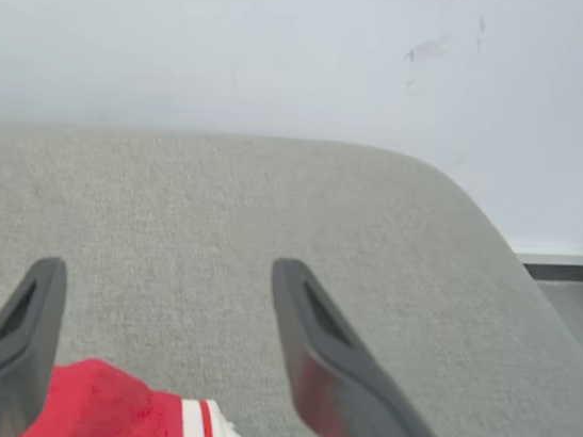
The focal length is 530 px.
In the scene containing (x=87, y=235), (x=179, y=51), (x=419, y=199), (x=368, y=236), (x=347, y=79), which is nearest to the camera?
(x=87, y=235)

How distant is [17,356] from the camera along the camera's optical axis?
7.5 cm

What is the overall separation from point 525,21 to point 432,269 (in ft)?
1.294

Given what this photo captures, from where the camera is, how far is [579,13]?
0.659m

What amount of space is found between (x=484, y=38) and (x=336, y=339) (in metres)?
0.633

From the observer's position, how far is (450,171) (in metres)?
0.773

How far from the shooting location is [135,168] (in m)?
0.373

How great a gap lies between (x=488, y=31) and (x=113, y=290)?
1.763 feet

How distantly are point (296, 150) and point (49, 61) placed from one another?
0.939ft

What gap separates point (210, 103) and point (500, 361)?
40.7 centimetres

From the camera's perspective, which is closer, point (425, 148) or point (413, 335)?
point (413, 335)

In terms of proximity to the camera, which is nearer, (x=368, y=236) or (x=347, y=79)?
(x=368, y=236)

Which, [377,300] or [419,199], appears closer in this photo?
[377,300]

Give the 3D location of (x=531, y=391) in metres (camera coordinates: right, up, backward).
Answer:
(0.134, -0.100, -0.331)

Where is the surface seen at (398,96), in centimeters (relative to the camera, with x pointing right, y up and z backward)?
(12.1, 14.4, -67.1)

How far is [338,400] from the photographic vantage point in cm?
7.9

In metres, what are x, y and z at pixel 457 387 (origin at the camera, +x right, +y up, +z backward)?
(0.090, -0.094, -0.312)

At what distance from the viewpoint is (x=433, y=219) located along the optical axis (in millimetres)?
439

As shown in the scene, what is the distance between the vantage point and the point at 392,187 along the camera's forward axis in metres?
0.454

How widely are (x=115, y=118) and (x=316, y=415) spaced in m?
0.562

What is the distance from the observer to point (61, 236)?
0.296m

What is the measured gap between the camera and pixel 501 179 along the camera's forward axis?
2.659 ft

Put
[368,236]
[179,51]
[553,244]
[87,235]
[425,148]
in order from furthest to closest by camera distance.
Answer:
[553,244] → [425,148] → [179,51] → [368,236] → [87,235]
